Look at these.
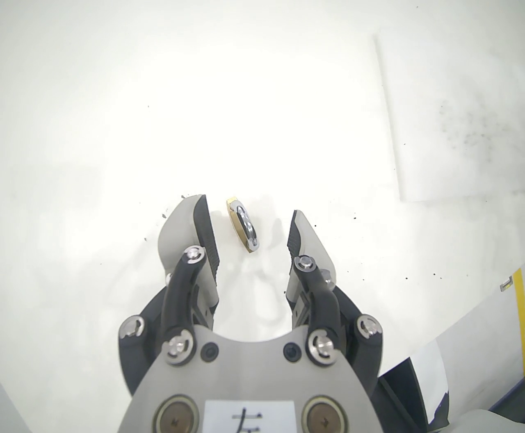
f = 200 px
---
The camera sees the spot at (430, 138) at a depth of 21.3 centimetres.
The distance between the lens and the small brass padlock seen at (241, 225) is 15.5 centimetres.
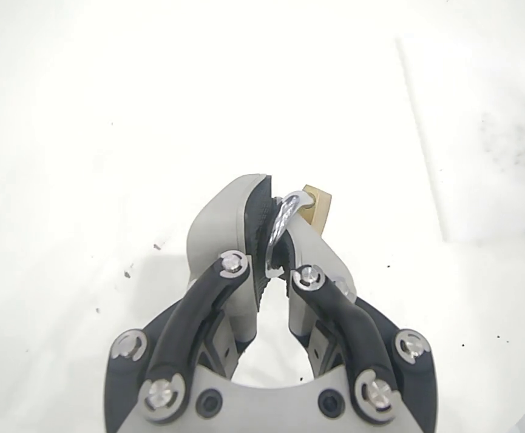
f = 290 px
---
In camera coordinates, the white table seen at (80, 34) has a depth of 19.7 centimetres.
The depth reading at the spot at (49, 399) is 16.9 centimetres.
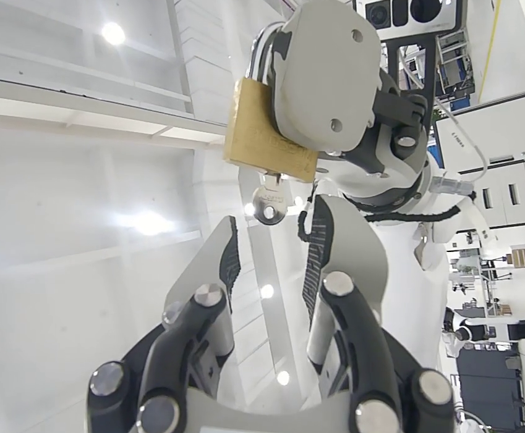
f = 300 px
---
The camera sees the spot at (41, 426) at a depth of 349.6 centimetres.
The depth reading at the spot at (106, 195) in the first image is 16.7 centimetres.
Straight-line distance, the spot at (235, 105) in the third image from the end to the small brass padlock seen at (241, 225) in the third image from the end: 11.7 centimetres.
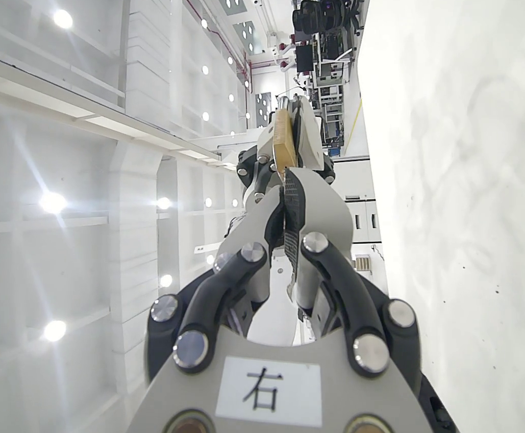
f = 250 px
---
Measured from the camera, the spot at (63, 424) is 308.1 centimetres away.
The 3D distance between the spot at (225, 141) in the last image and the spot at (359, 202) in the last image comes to 405.1 centimetres.
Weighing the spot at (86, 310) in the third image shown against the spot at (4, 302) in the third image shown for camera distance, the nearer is the spot at (4, 302) in the third image shown.
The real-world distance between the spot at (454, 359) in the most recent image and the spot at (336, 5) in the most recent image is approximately 460.5 centimetres.
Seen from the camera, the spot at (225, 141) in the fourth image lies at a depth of 534.4 centimetres.
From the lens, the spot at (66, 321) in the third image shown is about 379.6 centimetres away.
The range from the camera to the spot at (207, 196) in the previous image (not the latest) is 483.4 centimetres.
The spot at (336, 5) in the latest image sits 321.3 centimetres from the camera.
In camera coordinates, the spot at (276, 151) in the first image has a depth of 19.0 centimetres.
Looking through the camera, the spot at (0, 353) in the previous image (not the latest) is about 330.5 centimetres away.
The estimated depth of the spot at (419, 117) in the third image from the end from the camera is 24.8 centimetres.
